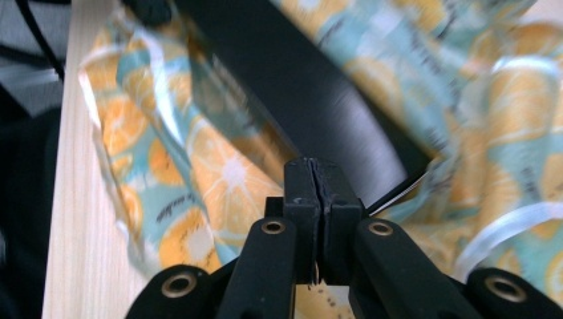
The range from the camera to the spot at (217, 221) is 6.0 in.
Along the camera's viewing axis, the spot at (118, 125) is 7.9 in out.
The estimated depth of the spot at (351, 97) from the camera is 5.6 in.
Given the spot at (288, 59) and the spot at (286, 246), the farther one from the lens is the spot at (288, 59).
